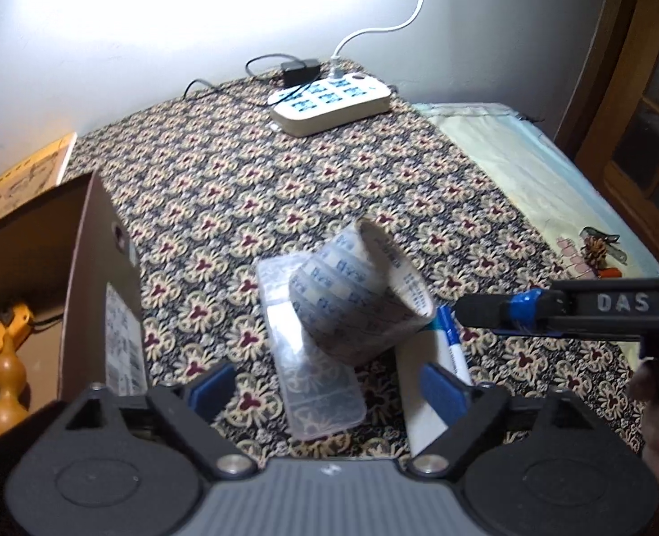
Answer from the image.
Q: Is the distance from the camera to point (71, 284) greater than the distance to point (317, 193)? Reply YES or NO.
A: NO.
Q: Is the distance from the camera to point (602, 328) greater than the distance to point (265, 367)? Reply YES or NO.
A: NO.
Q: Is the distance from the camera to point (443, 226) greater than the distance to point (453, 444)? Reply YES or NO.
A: YES.
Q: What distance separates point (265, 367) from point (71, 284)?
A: 15.2 cm.
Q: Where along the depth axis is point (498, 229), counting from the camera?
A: 33.0 cm.
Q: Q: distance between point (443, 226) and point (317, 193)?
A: 13.8 cm.
